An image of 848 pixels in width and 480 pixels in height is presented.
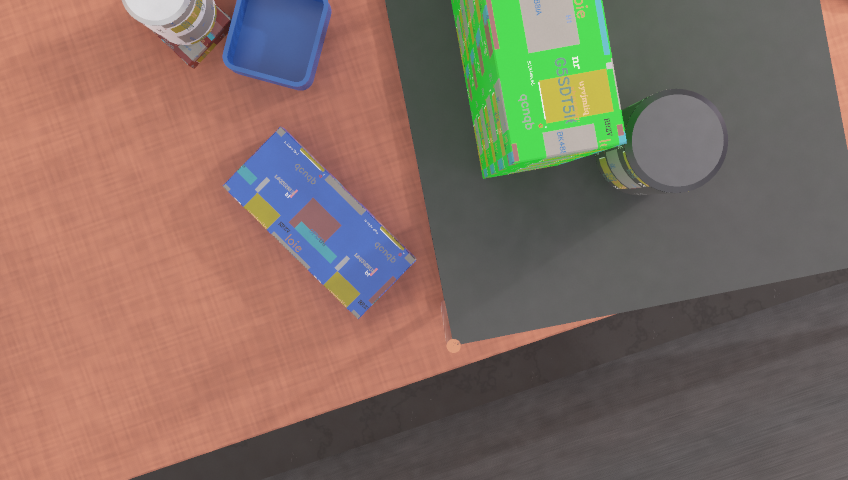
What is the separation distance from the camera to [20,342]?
1109 mm

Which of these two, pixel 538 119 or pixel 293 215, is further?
pixel 293 215

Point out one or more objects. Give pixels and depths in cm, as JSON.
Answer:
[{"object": "can", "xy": [667, 145], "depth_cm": 65.3}]

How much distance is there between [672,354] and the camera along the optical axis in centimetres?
164.0

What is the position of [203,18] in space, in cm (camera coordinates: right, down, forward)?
(-21.6, -21.7, 101.6)

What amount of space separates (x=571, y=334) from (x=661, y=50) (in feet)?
3.352

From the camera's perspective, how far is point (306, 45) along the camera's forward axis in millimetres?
1095

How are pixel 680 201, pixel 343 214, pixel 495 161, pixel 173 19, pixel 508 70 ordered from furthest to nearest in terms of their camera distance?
pixel 343 214, pixel 173 19, pixel 680 201, pixel 495 161, pixel 508 70

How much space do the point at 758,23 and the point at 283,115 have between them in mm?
517

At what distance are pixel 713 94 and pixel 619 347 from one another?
1022mm

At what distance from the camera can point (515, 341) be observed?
110.8 cm

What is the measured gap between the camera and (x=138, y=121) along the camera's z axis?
1.101 metres

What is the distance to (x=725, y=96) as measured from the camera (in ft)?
2.538

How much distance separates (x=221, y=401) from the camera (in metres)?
1.110

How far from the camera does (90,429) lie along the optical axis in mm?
1111

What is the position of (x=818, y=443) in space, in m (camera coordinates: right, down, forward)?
(0.390, 0.201, 1.025)

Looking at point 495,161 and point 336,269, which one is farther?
point 336,269

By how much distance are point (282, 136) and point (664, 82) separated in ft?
1.438
